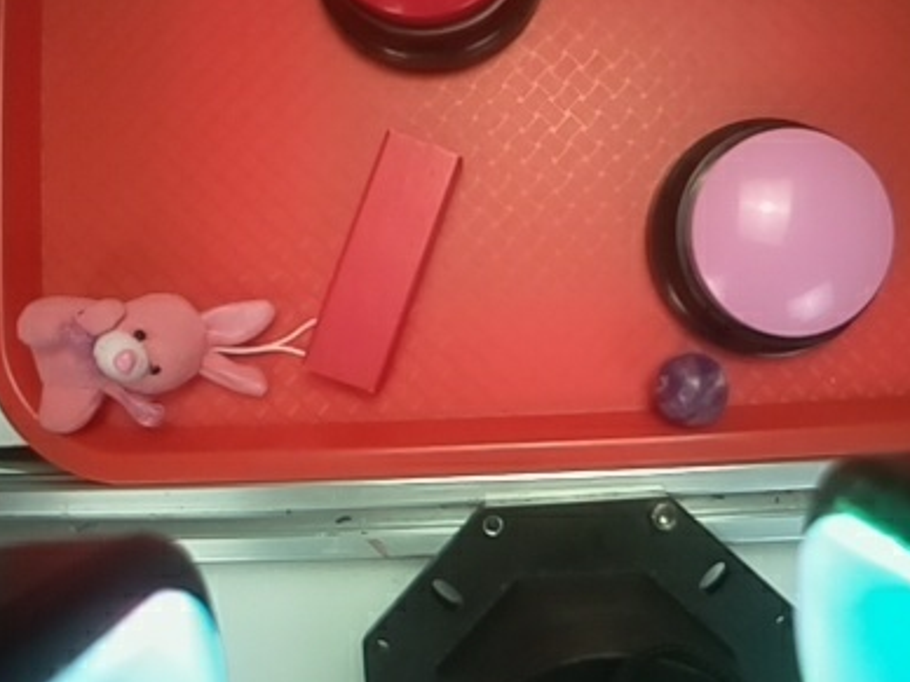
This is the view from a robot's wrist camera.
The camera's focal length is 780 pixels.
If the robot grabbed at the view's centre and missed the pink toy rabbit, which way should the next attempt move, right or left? left
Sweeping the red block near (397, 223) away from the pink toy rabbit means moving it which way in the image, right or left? right
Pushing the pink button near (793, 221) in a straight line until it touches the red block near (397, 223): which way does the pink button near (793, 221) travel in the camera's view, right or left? left
